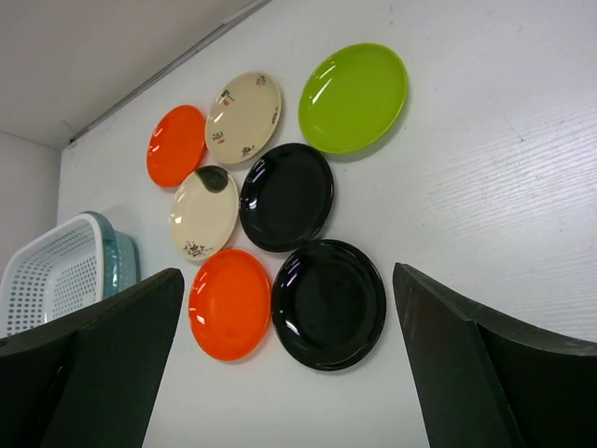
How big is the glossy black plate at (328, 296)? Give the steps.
True size ≈ 14.7 cm
Edges: (329, 240), (329, 370)
Apparent size = 370 - 240 = 130 px
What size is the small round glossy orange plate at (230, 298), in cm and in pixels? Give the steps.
True size ≈ 15.0 cm
Edges: (229, 249), (229, 360)
Apparent size = 360 - 249 = 111 px
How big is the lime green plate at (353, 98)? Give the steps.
True size ≈ 15.0 cm
Edges: (309, 142), (396, 55)
Apparent size = √((396 - 309)² + (142 - 55)²) = 123 px
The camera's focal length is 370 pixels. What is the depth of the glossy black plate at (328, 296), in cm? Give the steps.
Depth = focal length · true size / apparent size = 370 · 14.7 / 130 = 41.8 cm
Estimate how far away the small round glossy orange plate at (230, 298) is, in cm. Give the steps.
Depth = focal length · true size / apparent size = 370 · 15.0 / 111 = 50.0 cm
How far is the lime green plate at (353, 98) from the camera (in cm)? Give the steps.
Depth = focal length · true size / apparent size = 370 · 15.0 / 123 = 45.1 cm
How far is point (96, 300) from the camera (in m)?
0.55
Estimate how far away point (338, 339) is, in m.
0.42
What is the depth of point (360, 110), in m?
0.47
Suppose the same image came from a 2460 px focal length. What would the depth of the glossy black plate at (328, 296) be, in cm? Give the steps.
Depth = focal length · true size / apparent size = 2460 · 14.7 / 130 = 278.2 cm
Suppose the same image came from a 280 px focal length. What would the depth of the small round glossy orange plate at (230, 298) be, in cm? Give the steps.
Depth = focal length · true size / apparent size = 280 · 15.0 / 111 = 37.8 cm
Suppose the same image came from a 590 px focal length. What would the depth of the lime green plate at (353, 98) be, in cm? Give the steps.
Depth = focal length · true size / apparent size = 590 · 15.0 / 123 = 72.0 cm
